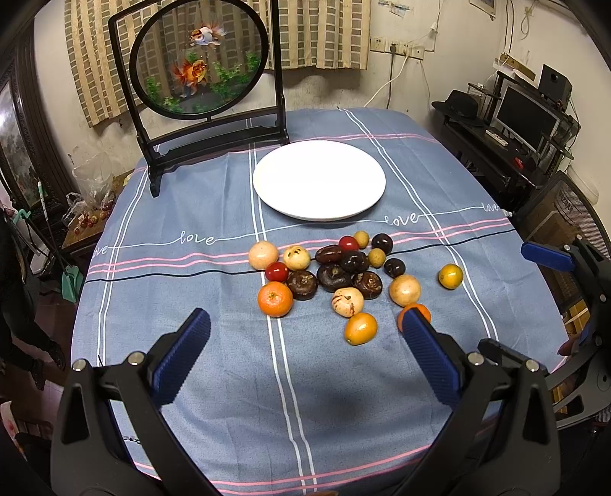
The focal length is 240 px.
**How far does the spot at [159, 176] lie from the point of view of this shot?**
about 49.3 cm

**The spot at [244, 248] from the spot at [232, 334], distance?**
about 14.5 cm

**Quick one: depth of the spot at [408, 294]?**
about 28.9 cm

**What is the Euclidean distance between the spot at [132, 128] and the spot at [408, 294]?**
about 142.0 cm

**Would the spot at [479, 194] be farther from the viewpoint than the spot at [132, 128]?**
no

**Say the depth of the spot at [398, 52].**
about 86.8 cm

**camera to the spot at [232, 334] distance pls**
about 28.0 cm

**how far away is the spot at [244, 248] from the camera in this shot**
about 37.3 cm

